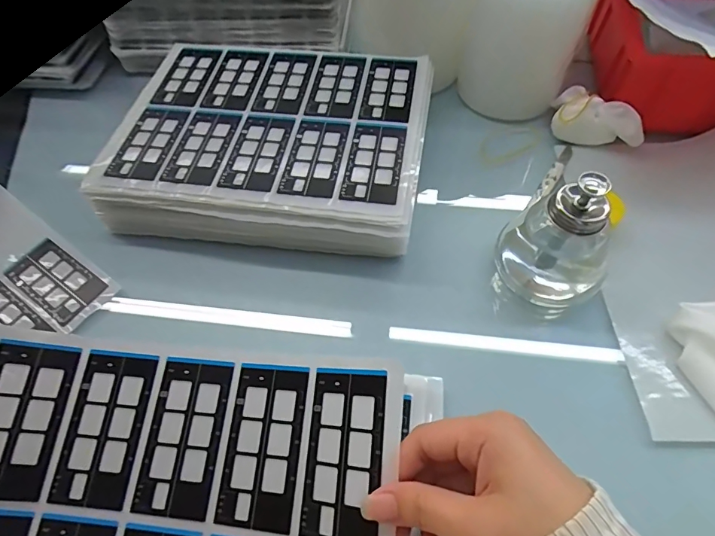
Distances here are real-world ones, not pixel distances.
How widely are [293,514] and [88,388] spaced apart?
0.153 meters

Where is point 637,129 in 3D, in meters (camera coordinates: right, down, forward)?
(0.253, -0.126, 0.393)

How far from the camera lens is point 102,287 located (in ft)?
1.218

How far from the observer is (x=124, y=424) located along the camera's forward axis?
10.67 inches

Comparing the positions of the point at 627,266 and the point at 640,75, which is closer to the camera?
the point at 627,266

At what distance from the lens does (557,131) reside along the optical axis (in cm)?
42.0

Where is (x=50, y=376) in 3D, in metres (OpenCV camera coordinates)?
(-0.196, 0.069, 0.277)

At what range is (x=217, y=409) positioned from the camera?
27.0 centimetres

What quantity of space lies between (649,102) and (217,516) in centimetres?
49.0

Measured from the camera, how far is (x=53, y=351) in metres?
0.282

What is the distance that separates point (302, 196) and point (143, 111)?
196 mm

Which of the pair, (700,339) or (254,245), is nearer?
(700,339)

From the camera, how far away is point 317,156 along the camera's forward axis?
0.366 metres

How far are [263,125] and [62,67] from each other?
0.316 m

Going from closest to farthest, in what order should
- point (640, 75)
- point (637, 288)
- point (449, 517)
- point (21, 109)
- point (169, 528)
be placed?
point (449, 517) → point (169, 528) → point (637, 288) → point (640, 75) → point (21, 109)

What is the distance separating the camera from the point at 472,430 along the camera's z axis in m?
0.213

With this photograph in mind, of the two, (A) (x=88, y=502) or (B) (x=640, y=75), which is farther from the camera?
(B) (x=640, y=75)

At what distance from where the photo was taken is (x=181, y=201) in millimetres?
361

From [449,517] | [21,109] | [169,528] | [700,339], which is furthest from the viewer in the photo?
[21,109]

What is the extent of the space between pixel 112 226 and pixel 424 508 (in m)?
0.352

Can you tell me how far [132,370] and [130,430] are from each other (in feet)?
0.122

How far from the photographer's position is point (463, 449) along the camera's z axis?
0.690 ft

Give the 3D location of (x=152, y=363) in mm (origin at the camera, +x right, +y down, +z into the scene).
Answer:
(-134, 62, 285)
